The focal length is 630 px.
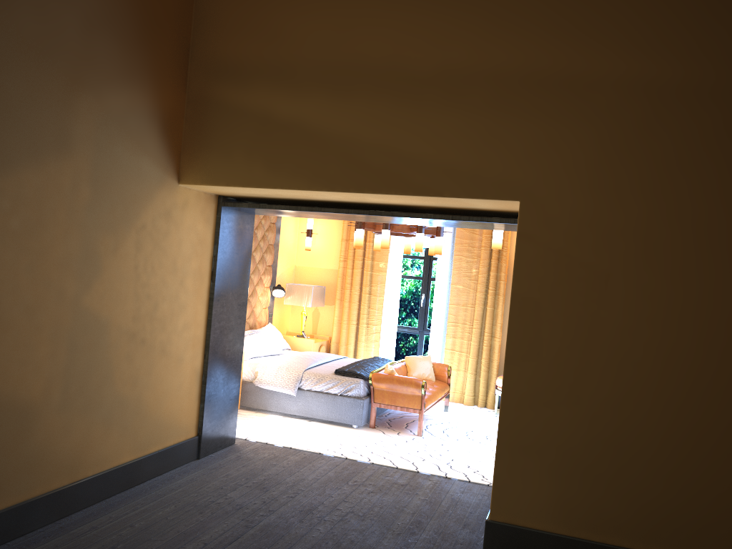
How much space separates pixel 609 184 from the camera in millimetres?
3778

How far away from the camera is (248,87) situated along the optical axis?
14.9ft

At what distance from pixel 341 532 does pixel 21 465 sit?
1.93 metres

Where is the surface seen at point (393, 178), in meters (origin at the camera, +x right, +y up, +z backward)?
(0.18, 0.72, -4.20)

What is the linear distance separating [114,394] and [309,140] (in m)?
2.18

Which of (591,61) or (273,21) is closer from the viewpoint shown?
(591,61)

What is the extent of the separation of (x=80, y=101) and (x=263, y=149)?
1228mm

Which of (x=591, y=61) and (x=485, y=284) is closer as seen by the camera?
(x=591, y=61)

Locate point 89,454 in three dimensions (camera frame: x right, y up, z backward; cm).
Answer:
(-178, -107, -408)

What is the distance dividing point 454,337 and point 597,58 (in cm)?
536

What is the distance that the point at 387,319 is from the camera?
904cm

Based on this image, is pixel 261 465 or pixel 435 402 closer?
pixel 261 465

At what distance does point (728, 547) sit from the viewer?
3570 millimetres

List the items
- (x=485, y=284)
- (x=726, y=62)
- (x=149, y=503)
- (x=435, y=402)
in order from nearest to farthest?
1. (x=726, y=62)
2. (x=149, y=503)
3. (x=435, y=402)
4. (x=485, y=284)

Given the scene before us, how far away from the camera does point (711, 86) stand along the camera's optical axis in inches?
142

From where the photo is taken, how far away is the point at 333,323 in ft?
30.3

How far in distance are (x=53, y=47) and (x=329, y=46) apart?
173 cm

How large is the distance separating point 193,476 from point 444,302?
4.78 m

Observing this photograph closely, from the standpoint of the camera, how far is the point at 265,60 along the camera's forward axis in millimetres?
4498

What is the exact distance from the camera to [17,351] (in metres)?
3.47

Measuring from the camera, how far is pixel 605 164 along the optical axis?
379 cm

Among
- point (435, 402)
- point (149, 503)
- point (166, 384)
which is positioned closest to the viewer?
point (149, 503)

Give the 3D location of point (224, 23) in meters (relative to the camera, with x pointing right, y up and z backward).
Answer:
(-1.03, 1.92, -4.60)
